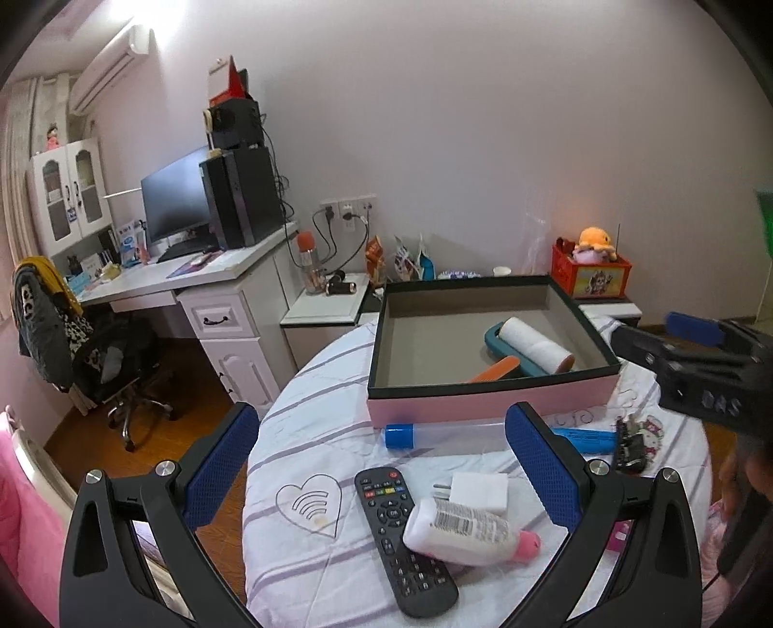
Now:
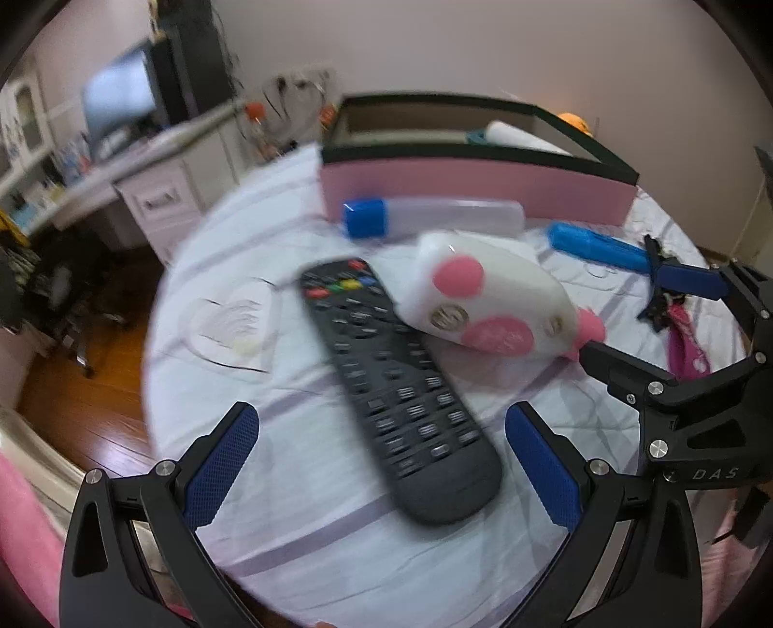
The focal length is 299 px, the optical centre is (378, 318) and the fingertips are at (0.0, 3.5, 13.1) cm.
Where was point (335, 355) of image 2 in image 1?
[377, 534]
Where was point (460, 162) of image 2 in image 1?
[469, 396]
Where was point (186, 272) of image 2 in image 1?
[271, 453]
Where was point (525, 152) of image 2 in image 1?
[519, 382]
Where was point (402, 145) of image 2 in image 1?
[426, 388]
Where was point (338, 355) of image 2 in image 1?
[379, 534]
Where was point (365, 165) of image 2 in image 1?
[399, 400]
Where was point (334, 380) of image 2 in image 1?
[375, 546]
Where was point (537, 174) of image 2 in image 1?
[529, 393]
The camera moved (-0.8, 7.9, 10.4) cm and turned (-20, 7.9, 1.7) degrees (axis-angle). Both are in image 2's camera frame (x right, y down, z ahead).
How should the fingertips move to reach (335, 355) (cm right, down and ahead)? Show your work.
In image 1: (377, 534)
Lens distortion: too large to triangulate
Depth ≈ 12.3 cm
Right of the camera = (x - centre x) * depth / focal length = (335 - 378) * 12.3 / 299 = -1.8 cm
Down from the camera = (y - centre y) * depth / focal length = (355 - 318) * 12.3 / 299 = 1.5 cm
From the fingertips = (right, down, depth) - fingertips = (-1.8, 1.5, 12.3) - (0.0, 3.5, 13.1) = (-1.8, -2.0, -0.8) cm
Is that point where the fingertips would close? no
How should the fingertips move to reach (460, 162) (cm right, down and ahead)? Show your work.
In image 1: (469, 396)
Lens distortion: too large to triangulate
Depth ≈ 17.3 cm
Right of the camera ≈ 5.4 cm
Down from the camera ≈ -10.3 cm
From the fingertips = (right, down, depth) - fingertips = (5.4, -10.3, 17.3) - (0.0, 3.5, 13.1) = (5.4, -13.8, 4.2) cm
Is that point where the fingertips would close? no
